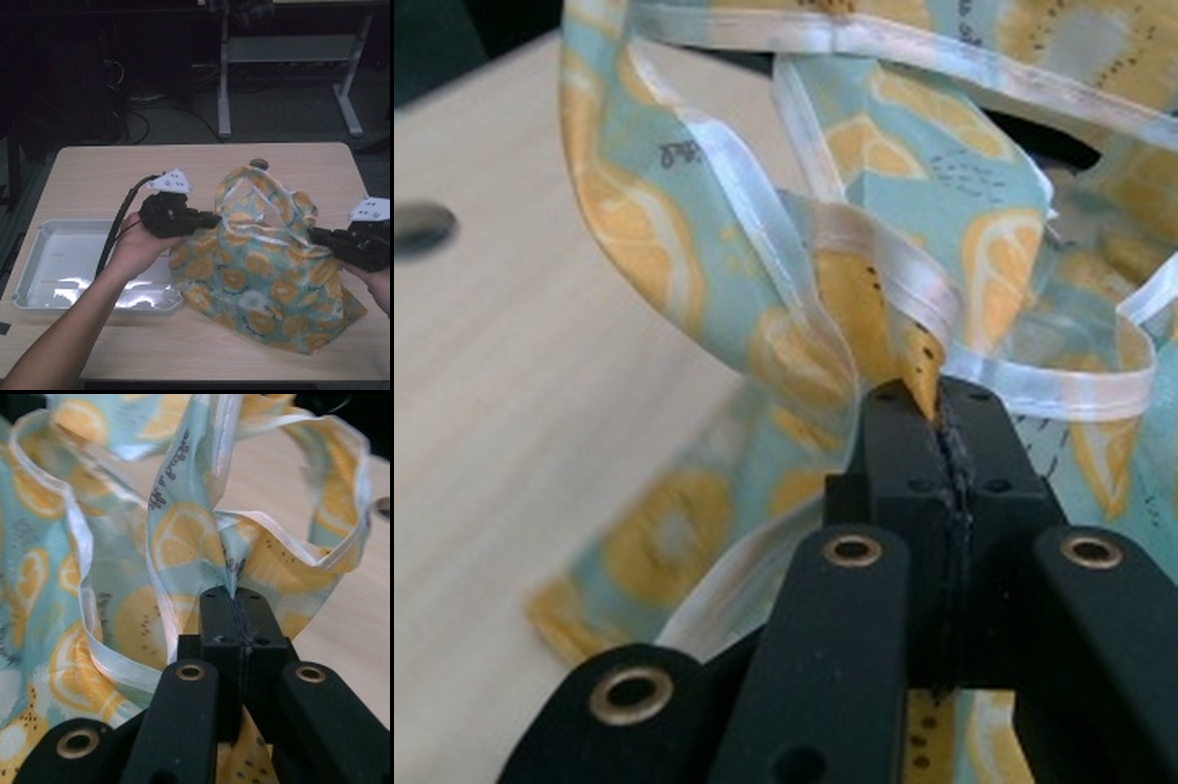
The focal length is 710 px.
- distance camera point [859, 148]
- 14.6 centimetres.
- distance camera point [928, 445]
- 9.2 centimetres.
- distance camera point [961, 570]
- 8.0 centimetres.
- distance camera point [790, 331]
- 13.2 centimetres.
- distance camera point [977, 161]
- 15.2 centimetres.
